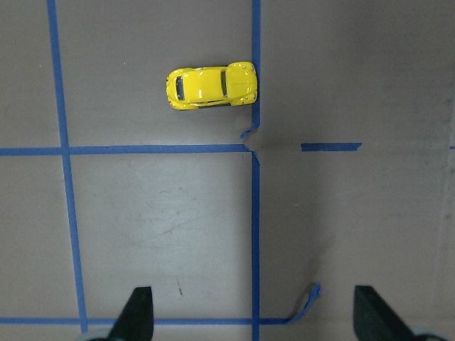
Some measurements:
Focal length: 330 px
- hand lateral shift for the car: Left 0.036 meters.
